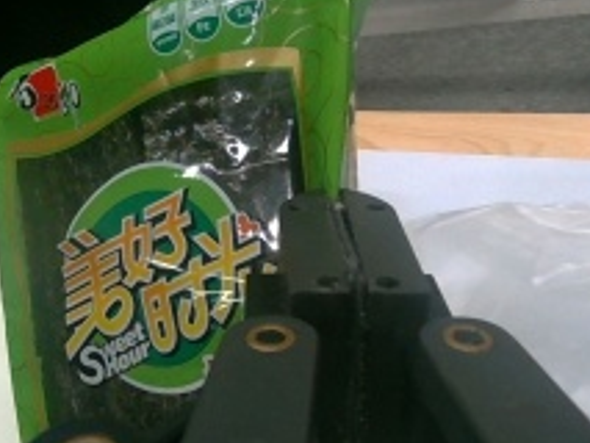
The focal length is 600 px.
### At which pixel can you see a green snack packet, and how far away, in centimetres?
column 170, row 250, 13.5 cm

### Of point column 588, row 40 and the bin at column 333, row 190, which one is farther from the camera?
Can't see any bin.

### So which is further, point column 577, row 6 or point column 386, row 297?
Point column 577, row 6.

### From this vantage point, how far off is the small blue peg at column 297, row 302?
Not in this picture.

